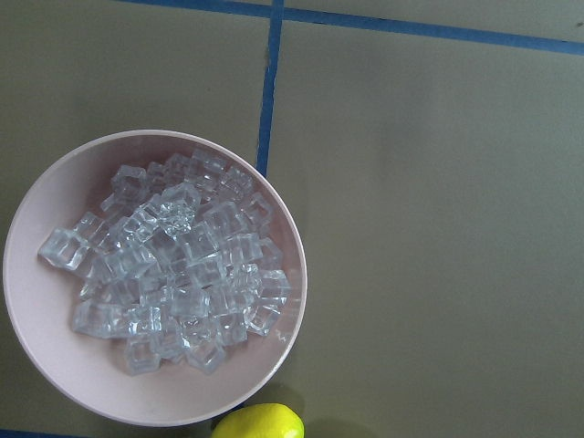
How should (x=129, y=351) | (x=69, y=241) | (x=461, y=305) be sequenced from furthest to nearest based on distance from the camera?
(x=461, y=305) > (x=129, y=351) > (x=69, y=241)

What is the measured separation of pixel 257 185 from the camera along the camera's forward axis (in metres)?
0.30

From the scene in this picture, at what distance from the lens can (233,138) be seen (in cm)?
36.7

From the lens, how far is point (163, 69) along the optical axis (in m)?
0.36

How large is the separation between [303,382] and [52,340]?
0.21 metres

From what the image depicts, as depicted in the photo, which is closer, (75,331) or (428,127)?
(75,331)

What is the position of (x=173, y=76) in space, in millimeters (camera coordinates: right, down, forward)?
(-102, -121, 360)

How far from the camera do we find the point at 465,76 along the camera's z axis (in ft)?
1.20

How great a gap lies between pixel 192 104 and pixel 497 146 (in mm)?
268

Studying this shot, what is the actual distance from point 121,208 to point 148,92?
0.10m

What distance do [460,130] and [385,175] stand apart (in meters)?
0.08

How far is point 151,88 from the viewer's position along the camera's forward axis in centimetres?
36.1

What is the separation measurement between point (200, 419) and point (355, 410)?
6.39 inches

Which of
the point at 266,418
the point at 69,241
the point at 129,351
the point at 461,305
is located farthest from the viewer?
the point at 461,305

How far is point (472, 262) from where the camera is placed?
380mm

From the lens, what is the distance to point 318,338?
1.258ft

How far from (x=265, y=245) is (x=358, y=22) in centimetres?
20.6

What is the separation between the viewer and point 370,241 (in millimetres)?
376

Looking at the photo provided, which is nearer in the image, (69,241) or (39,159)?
(69,241)

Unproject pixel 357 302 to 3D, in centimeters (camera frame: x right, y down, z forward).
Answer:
(5.8, 7.7, 38.1)

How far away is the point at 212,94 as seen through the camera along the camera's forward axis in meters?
0.36

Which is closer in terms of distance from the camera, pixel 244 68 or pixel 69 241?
pixel 69 241

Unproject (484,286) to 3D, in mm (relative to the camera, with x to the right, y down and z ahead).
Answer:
(173, 63, 382)
